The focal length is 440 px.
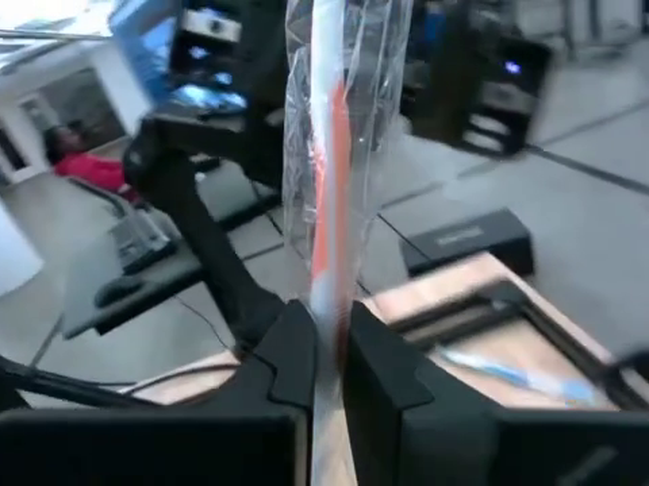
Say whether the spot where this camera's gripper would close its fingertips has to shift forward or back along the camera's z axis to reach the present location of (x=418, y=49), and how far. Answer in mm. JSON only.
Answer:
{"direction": "forward", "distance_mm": 89}

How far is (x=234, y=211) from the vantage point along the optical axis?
1029 millimetres

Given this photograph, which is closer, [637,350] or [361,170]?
[361,170]

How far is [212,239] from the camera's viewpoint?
22.00 inches

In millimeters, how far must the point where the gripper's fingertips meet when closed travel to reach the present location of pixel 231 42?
159

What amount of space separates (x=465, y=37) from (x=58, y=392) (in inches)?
24.86

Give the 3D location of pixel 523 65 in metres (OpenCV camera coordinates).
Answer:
(0.094, -0.085, 0.216)

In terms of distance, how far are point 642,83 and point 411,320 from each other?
3.821 m

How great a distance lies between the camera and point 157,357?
229.8 cm

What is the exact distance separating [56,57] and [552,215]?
16.531 ft

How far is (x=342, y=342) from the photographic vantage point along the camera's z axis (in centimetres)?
9.0

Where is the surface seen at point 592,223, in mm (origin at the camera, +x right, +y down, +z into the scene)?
(1292, -95, 2227)

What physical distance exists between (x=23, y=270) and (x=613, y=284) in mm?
4477

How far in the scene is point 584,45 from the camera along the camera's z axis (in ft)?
14.830

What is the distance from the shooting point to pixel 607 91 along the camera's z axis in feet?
11.763

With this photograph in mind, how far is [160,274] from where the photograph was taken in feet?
3.320

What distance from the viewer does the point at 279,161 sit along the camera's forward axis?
351mm

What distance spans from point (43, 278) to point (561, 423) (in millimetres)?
4647

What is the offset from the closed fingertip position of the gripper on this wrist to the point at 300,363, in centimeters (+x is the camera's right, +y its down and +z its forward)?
(-0.4, 0.1, -3.8)

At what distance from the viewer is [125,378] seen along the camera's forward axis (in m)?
2.219

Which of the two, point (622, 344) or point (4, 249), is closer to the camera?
point (622, 344)

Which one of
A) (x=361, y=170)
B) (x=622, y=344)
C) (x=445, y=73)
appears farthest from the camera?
(x=622, y=344)

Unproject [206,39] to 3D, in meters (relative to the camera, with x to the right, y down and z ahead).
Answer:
(-0.058, -0.100, 0.208)

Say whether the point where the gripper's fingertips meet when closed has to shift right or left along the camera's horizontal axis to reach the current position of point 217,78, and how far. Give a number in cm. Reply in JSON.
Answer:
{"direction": "left", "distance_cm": 5.3}

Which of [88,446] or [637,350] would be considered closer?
[88,446]

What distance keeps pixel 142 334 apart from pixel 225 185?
1.708 meters

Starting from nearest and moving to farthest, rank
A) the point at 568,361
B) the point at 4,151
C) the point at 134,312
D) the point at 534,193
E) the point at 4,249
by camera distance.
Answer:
the point at 568,361, the point at 134,312, the point at 534,193, the point at 4,249, the point at 4,151
